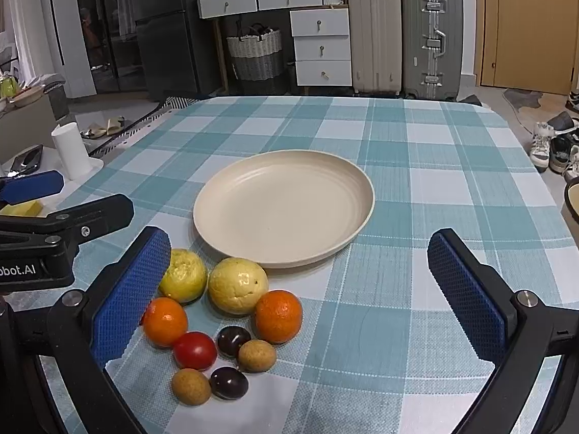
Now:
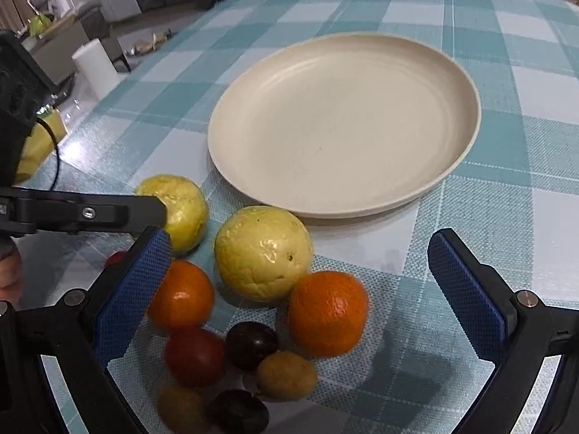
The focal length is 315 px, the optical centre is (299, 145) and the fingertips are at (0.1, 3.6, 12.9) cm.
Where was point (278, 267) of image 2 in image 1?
[249, 287]
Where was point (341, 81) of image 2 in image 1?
[283, 184]
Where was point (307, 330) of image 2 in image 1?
[268, 324]
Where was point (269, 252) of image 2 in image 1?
[244, 278]
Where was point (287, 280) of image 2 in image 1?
[255, 295]
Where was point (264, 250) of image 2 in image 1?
[241, 277]
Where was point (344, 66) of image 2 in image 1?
[285, 173]
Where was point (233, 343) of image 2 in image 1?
[221, 338]
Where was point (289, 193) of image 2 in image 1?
[249, 254]
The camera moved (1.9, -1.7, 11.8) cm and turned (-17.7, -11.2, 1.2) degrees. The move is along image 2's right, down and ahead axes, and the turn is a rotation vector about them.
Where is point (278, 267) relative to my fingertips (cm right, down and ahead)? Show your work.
Match in image 1: (249, 287)
Lens distortion: too large to triangulate
Estimated depth ≈ 13.0 cm
Right of the camera ≈ -0.9 cm
Down from the camera ≈ 5.3 cm
Offset = (right, down, depth) - fingertips = (-0.9, 5.3, 13.0) - (0.1, 3.6, 12.9) = (-1.0, 1.7, 0.1) cm
Between the fingers? maybe
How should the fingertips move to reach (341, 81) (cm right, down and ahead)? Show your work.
Match in image 1: (283, 184)
Lens distortion: small
Corrected for the turn = (283, 184) rotated by (17.7, 11.2, -1.2) degrees = (345, 85)
Parallax in x = 345 - 341 = 4 px, too small to triangulate
Estimated depth ≈ 27.7 cm
Right of the camera ≈ 3.8 cm
Down from the camera ≈ -5.8 cm
Offset = (right, down, depth) - fingertips = (3.8, -5.8, 27.7) - (0.1, 3.6, 12.9) = (3.7, -9.4, 14.8) cm
Between the fingers? no
